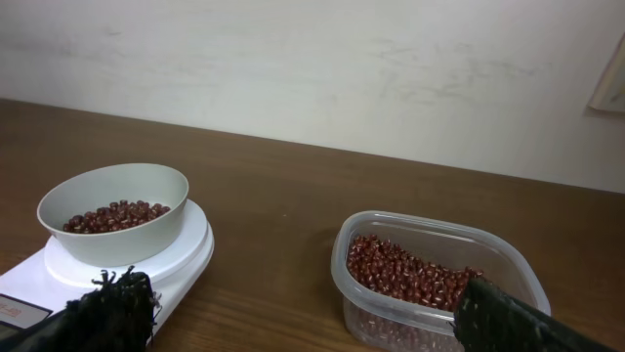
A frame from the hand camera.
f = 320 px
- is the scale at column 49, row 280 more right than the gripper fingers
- no
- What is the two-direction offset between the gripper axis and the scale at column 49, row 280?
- left 228 mm, then down 125 mm
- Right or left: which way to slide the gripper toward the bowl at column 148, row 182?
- left
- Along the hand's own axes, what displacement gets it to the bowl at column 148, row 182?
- left 175 mm, then down 77 mm, then forward 234 mm
